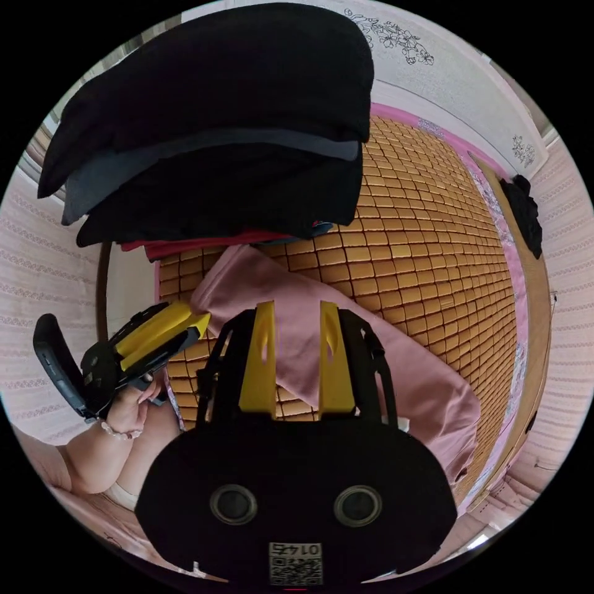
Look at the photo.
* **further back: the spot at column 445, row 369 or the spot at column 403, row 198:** spot at column 403, row 198
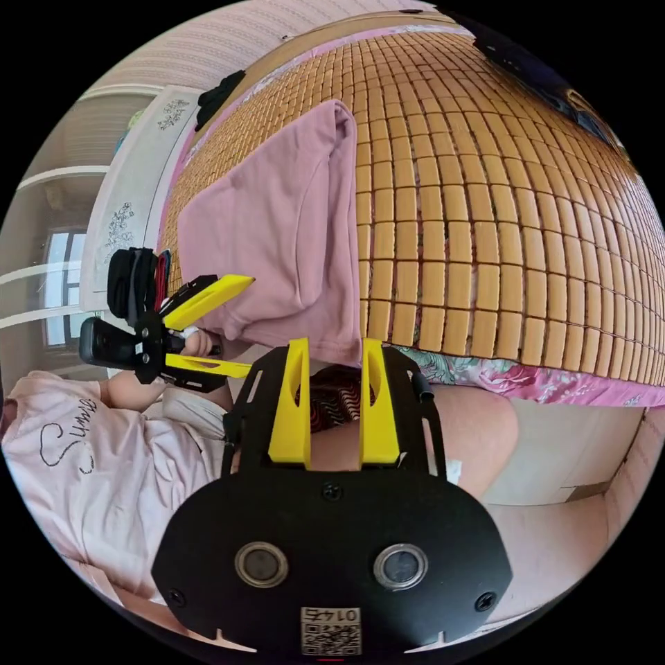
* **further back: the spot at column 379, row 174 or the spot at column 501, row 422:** spot at column 379, row 174
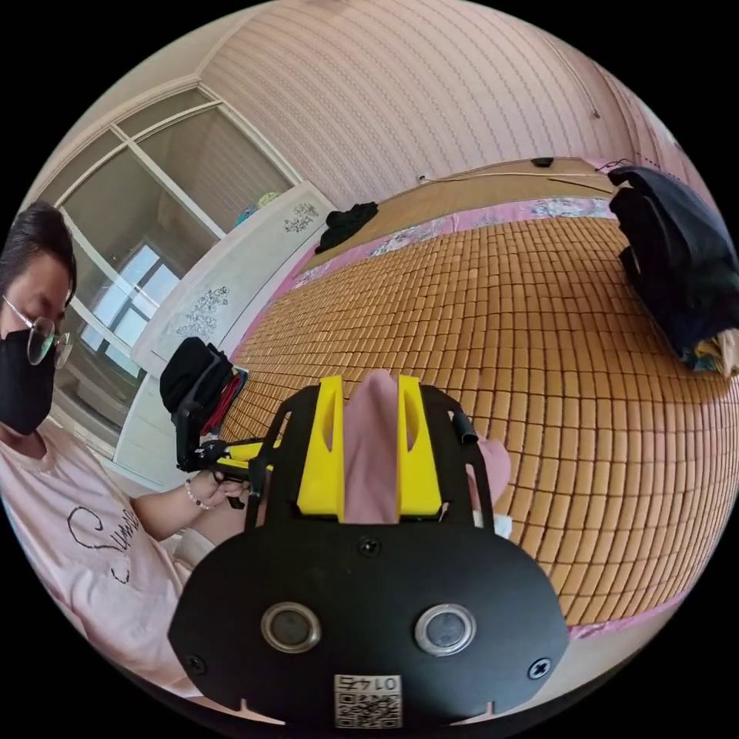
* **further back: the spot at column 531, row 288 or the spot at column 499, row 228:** spot at column 499, row 228
